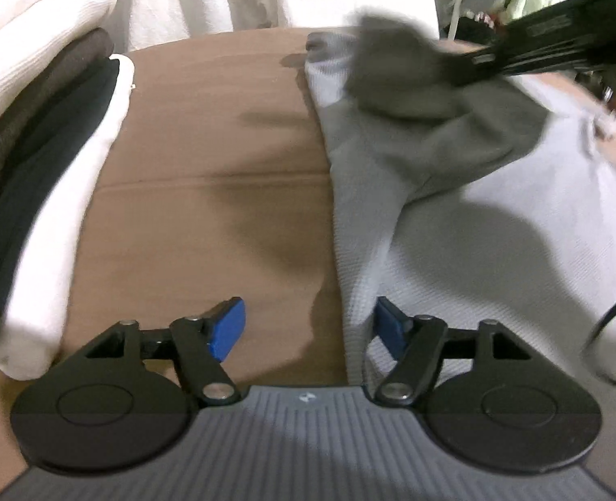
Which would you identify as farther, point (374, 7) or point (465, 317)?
point (374, 7)

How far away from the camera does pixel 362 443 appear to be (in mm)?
47

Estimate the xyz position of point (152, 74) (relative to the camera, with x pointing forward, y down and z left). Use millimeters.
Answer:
(331, -246, 222)

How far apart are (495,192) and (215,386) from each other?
224 millimetres

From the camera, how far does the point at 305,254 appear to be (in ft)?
0.565

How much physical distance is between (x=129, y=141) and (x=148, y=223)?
0.118 meters

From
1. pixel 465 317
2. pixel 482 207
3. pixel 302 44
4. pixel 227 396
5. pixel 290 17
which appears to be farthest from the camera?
pixel 290 17

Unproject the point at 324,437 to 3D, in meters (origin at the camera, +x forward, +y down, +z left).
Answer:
(0.050, 0.036, -0.003)

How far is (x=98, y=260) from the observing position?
0.162m

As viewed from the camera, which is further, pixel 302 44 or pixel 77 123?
pixel 302 44

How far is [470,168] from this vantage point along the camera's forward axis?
0.197m

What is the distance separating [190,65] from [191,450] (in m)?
0.445

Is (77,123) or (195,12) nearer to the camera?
(77,123)

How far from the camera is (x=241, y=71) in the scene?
1.045ft

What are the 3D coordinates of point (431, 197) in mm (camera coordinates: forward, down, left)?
(195, -36, -86)

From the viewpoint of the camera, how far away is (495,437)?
0.137 feet

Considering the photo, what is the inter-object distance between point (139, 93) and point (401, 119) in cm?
30.9

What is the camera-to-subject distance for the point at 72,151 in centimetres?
17.2

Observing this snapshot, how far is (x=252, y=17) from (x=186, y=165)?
24.27 inches

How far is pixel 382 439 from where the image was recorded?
0.048m

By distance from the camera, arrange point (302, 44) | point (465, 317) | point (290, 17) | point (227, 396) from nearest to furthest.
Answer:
point (227, 396) < point (465, 317) < point (302, 44) < point (290, 17)

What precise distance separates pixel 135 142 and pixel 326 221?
0.196 meters

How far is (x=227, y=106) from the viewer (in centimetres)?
26.6
